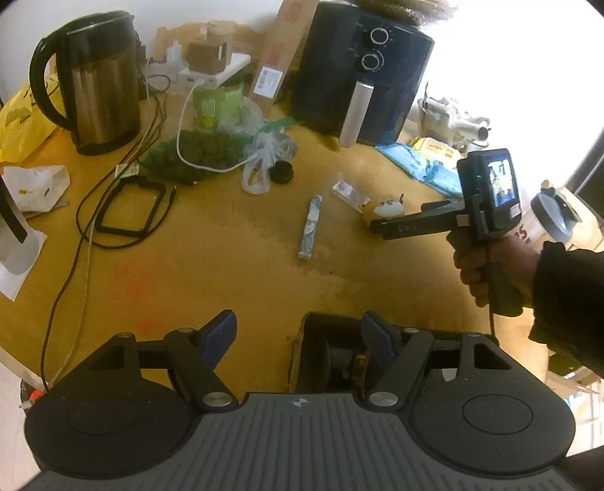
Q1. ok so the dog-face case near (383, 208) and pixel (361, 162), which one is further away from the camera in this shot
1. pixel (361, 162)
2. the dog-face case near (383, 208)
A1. 1. pixel (361, 162)

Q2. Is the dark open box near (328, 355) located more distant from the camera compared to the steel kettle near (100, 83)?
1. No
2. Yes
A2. 1. No

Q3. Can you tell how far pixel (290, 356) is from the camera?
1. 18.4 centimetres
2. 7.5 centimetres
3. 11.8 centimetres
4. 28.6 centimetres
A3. 4. 28.6 centimetres

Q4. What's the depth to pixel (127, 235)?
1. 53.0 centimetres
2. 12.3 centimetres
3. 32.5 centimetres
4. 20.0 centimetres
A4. 3. 32.5 centimetres

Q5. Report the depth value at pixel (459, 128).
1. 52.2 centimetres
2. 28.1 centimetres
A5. 1. 52.2 centimetres

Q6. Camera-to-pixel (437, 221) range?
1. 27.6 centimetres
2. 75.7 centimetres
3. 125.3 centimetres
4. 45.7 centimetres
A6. 1. 27.6 centimetres

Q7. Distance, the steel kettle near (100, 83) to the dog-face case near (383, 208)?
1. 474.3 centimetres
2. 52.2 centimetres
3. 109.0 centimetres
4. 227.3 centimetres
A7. 2. 52.2 centimetres

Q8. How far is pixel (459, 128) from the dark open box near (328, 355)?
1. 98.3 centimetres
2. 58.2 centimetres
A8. 2. 58.2 centimetres

